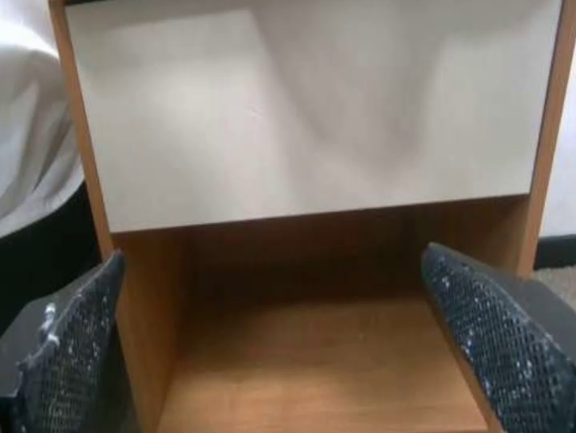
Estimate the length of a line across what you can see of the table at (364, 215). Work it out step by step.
True span: about 39.4 cm
Edge pixels: (97, 222), (540, 211)
Apparent span = sqrt((540 - 97)^2 + (222 - 211)^2) = 443 px
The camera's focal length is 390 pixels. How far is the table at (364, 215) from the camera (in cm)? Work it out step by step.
Distance = focal length * true span / apparent span = 390 * 39.4 / 443 = 34.7 cm
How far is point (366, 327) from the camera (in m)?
0.574
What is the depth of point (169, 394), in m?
0.527
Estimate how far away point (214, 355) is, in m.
0.567
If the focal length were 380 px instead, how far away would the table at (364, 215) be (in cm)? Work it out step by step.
Distance = focal length * true span / apparent span = 380 * 39.4 / 443 = 33.8 cm
